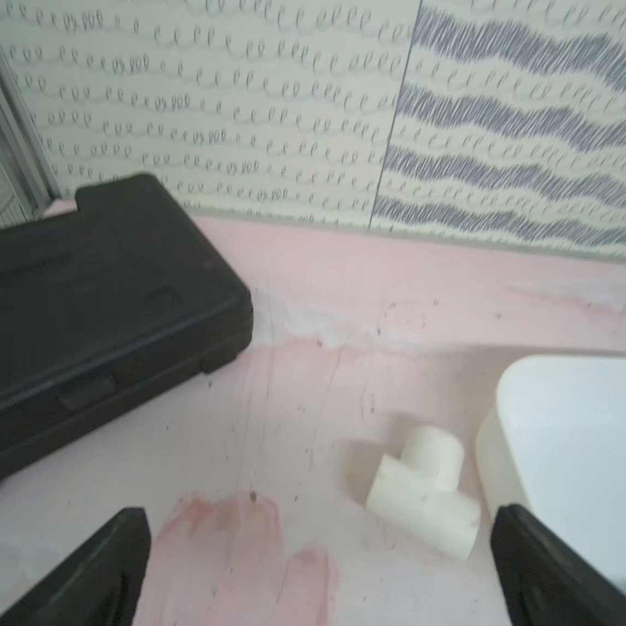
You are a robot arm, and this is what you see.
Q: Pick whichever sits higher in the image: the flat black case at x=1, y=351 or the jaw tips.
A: The flat black case at x=1, y=351
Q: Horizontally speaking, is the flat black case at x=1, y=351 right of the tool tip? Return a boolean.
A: False
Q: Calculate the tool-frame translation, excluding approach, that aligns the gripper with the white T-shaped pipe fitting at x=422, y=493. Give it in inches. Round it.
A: 2 in to the right and 4 in down
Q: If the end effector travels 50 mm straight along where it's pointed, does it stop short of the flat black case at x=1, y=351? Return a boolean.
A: True
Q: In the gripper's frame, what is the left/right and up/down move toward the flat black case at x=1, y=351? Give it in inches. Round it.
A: 8 in to the left and 1 in down
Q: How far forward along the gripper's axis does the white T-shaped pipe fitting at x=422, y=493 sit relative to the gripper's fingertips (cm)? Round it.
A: 9 cm
